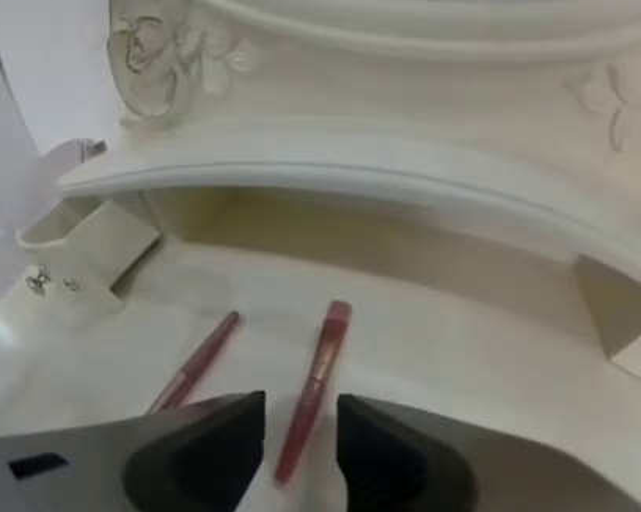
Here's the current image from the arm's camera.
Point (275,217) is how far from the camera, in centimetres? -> 23.8cm
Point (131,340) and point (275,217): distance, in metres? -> 0.170m
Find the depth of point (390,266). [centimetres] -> 18.2cm
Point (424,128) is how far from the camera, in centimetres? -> 16.7cm
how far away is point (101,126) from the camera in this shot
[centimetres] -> 31.1cm
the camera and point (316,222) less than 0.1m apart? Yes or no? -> No
